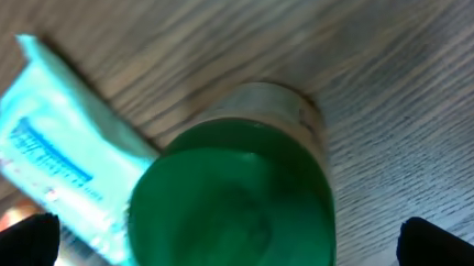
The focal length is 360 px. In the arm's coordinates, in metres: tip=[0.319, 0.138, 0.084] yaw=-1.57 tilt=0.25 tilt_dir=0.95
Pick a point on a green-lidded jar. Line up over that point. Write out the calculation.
Green-lidded jar: at (231, 223)
Spot straight below the gripper: (236, 213)
Error right in the image ≈ -0.001 m
Error up in the image ≈ -0.003 m
Image right, in the arm's axes = (cos(yaw), sin(yaw)) = (cos(-1.57), sin(-1.57)) = (0.001, -1.000)
Image up, in the arm's axes = (-sin(yaw), cos(yaw)) = (1.000, 0.001)
Move = error right × image right + error up × image up = -0.001 × (0.001, -1.000) + (-0.003) × (1.000, 0.001) = (-0.003, 0.001) m
Target = tip + move = (0.319, 0.138) + (-0.003, 0.001) = (0.316, 0.139) m
Distance to move = √((-0.003)² + 0.001²) = 0.003 m
Already lined up (within 0.02 m)? 0.003 < 0.02, so yes
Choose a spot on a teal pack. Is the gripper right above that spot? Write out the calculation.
Teal pack: at (61, 146)
Spot straight below the gripper: (236, 213)
Error right in the image ≈ -0.105 m
Error up in the image ≈ -0.014 m, ignoring height (the point only appears above the landing spot because of the viewpoint)
Image right, in the arm's axes = (cos(yaw), sin(yaw)) = (cos(-1.57), sin(-1.57)) = (0.001, -1.000)
Image up, in the arm's axes = (-sin(yaw), cos(yaw)) = (1.000, 0.001)
Move = error right × image right + error up × image up = -0.105 × (0.001, -1.000) + (-0.014) × (1.000, 0.001) = (-0.014, 0.105) m
Target = tip + move = (0.319, 0.138) + (-0.014, 0.105) = (0.305, 0.243) m
Distance to move = √((-0.014)² + 0.105²) = 0.106 m
Lined up (within 0.02 m)? 0.106 ≥ 0.02, so no
